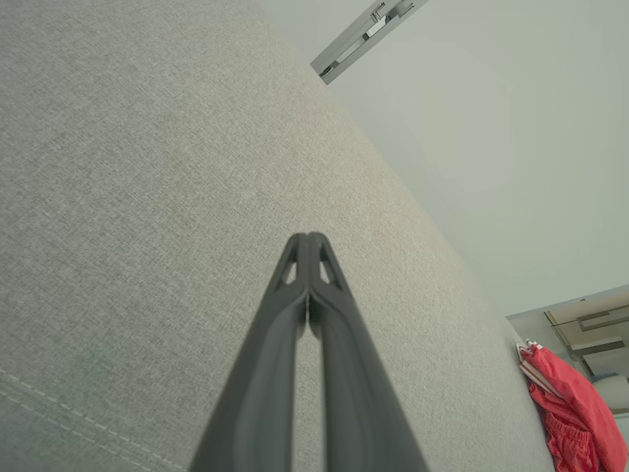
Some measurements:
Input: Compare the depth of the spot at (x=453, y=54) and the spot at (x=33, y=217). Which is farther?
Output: The spot at (x=453, y=54).
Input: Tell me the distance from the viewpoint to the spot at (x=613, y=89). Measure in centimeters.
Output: 61.8 centimetres.
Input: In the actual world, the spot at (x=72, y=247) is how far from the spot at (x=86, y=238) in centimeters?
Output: 0.7 centimetres.
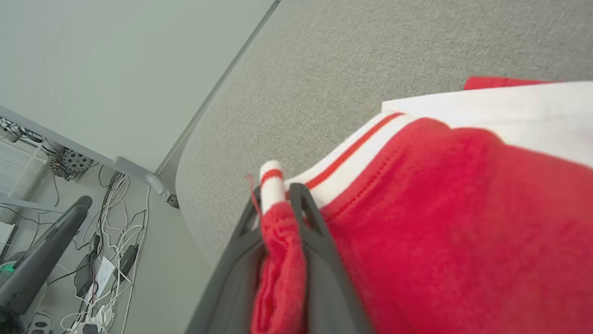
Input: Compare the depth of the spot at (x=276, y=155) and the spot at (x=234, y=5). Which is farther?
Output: The spot at (x=234, y=5).
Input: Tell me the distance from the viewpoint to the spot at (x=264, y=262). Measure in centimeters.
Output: 7.3 centimetres.
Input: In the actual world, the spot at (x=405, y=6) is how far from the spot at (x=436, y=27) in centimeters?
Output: 5.1 centimetres.
